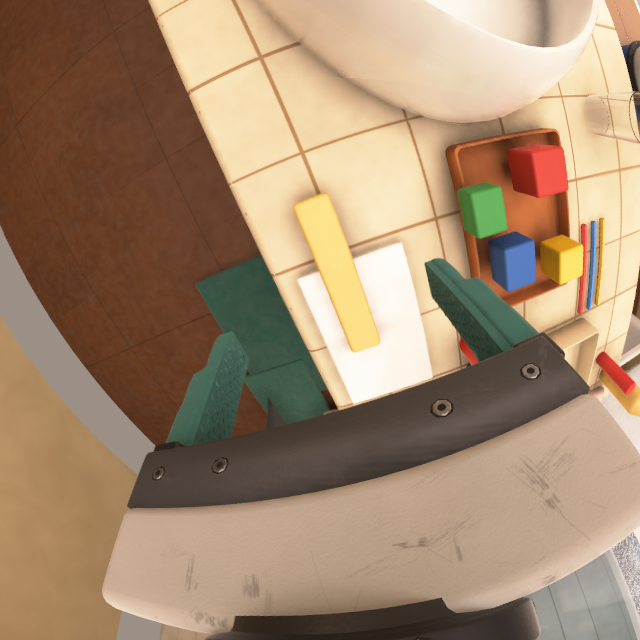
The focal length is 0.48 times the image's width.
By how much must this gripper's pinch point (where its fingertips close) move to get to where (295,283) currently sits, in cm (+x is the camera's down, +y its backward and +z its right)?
(-4.1, -21.7, -3.5)

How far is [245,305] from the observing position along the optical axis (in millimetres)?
1355

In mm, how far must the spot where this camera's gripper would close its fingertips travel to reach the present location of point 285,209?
213

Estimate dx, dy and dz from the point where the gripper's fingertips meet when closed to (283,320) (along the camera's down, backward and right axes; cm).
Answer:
(0.5, -124.9, -17.2)

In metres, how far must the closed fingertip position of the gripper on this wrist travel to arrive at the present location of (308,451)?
0.098

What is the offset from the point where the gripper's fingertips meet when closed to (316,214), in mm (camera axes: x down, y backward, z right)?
(-105, -151, -9)

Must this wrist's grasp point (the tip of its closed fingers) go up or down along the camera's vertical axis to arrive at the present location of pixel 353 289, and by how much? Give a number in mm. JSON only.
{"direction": "up", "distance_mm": 31}

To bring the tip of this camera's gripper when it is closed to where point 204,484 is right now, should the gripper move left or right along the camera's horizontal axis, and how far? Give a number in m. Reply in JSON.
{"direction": "left", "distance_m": 0.032}

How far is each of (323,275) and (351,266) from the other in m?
0.032

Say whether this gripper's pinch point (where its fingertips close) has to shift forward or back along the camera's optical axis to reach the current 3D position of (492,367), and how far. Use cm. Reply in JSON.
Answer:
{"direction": "back", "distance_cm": 9.4}

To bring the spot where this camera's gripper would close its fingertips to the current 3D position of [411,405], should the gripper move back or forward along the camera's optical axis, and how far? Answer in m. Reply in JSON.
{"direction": "back", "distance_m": 0.093}

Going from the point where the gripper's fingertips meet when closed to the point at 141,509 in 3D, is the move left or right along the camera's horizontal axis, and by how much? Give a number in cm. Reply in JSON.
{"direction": "left", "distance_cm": 4.9}

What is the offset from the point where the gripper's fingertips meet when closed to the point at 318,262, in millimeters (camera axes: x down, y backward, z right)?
(-59, -178, -7)

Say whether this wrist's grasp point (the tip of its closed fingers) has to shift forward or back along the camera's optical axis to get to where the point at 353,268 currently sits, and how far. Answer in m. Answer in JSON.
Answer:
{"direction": "forward", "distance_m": 0.183}

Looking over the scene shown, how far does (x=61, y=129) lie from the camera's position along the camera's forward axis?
0.876m

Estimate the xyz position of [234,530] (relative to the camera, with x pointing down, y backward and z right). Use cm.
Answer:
(3.9, -4.7, -1.6)

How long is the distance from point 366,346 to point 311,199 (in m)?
0.192

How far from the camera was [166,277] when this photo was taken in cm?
129.3

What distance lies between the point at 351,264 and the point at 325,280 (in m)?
0.034

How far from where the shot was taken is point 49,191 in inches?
39.93
